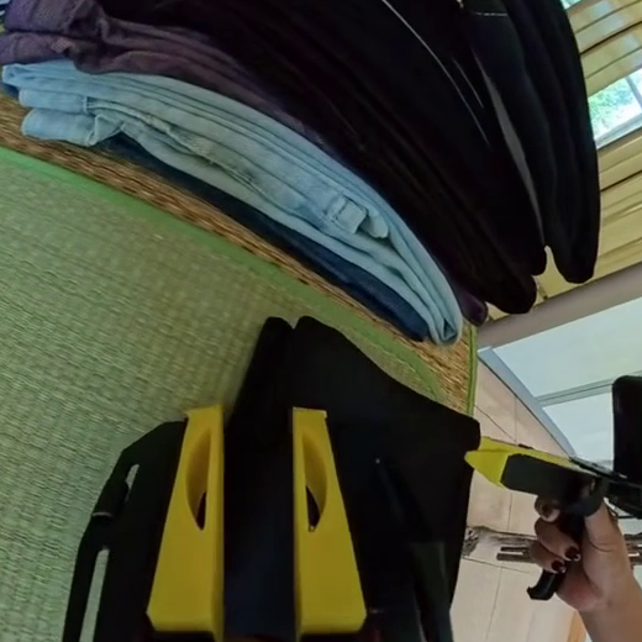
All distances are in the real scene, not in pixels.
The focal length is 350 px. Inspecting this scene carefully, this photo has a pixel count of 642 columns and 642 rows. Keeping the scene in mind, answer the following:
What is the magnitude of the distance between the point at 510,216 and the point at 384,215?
8.7cm

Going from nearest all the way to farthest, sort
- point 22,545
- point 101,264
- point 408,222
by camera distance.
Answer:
1. point 22,545
2. point 101,264
3. point 408,222

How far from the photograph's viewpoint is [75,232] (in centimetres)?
16.8

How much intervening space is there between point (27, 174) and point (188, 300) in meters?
0.138

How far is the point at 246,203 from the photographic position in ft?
0.733

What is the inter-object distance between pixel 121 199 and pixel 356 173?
14.2 cm

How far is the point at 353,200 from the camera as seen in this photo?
219 millimetres

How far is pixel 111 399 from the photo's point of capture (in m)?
0.145

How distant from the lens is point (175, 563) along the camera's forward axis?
0.056 metres

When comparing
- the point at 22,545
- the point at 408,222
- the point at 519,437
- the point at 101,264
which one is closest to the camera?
the point at 22,545

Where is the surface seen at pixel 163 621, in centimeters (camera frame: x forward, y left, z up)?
(4.3, 2.8, -5.5)

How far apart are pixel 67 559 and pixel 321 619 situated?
133 mm

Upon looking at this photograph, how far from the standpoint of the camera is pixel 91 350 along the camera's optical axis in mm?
149

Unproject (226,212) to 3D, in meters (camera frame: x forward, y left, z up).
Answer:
(0.233, 0.061, 0.076)

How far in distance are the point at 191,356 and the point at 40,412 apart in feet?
0.278

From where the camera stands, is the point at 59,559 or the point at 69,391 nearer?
the point at 59,559

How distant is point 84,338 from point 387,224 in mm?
193

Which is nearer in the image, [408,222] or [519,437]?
[408,222]

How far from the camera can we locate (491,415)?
1493 mm

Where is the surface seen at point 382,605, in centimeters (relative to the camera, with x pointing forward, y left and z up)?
(5.4, -1.5, -5.5)

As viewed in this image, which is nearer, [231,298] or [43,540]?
[43,540]

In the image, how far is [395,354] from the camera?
0.276 meters

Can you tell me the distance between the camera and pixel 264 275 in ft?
0.760
